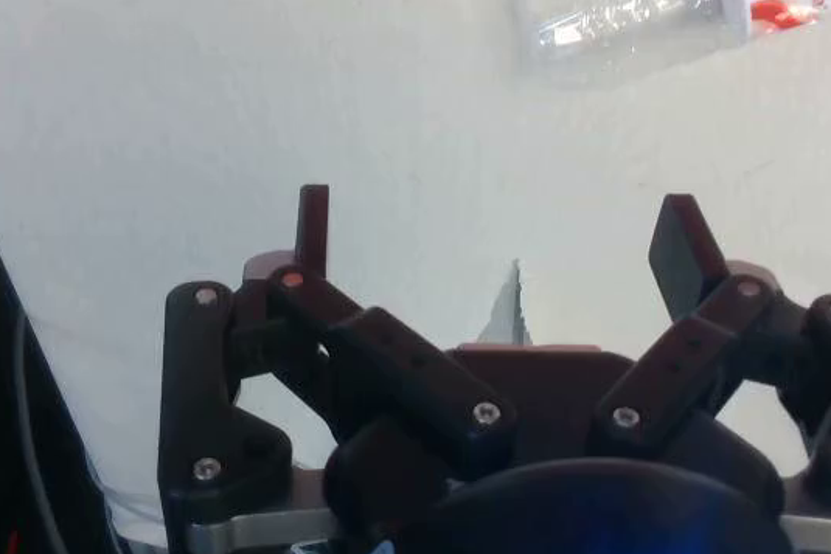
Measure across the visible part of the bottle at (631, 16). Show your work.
Real size ≈ 16.0 cm
Opposite edges: (525, 16), (825, 16)
Apparent size = 825 − 525 = 300 px
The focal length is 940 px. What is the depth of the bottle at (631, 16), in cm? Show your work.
Distance = focal length × real size / apparent size = 940 × 16.0 / 300 = 50.1 cm
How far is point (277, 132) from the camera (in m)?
0.61
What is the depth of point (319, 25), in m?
0.56
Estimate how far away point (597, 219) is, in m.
0.66
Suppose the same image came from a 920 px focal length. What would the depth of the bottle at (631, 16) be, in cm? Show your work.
Distance = focal length × real size / apparent size = 920 × 16.0 / 300 = 49.1 cm
